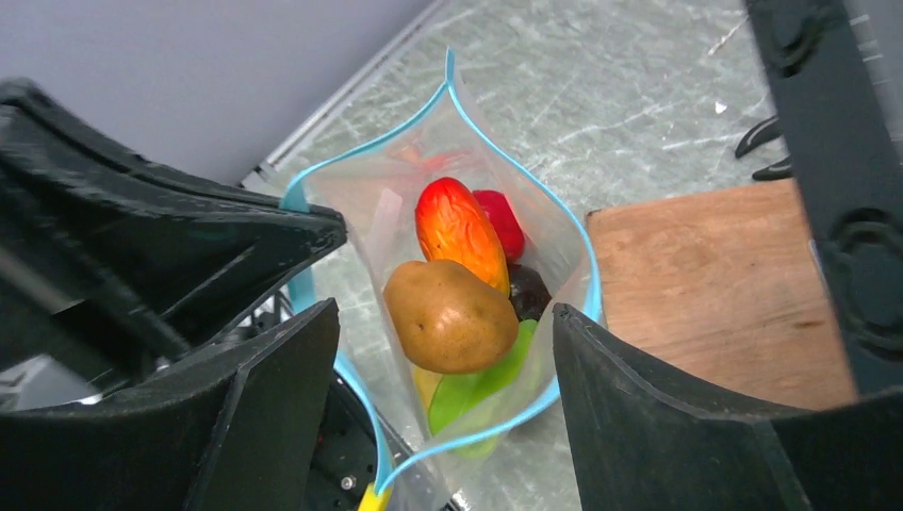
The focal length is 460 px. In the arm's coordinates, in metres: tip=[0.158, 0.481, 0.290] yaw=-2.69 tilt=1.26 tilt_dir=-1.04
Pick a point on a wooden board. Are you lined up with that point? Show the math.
Wooden board: at (716, 300)
Spot straight below the gripper: (511, 372)
Offset right in the picture ≈ 0.155 m
Offset up in the picture ≈ 0.066 m
Picture right, in the arm's axes = (cos(yaw), sin(yaw)) = (cos(-2.69), sin(-2.69)) = (-0.900, -0.436)
Picture up, in the arm's axes = (-sin(yaw), cos(yaw)) = (0.436, -0.900)
Move = offset right × picture right + offset up × picture up = 0.155 × (-0.900, -0.436) + 0.066 × (0.436, -0.900) = (-0.111, -0.127) m
Goal = tip + move = (0.158, 0.481) + (-0.111, -0.127) = (0.047, 0.354) m
Distance to move = √((-0.111)² + (-0.127)²) = 0.169 m
Lined up (within 0.02 m)? 0.169 ≥ 0.02, so no
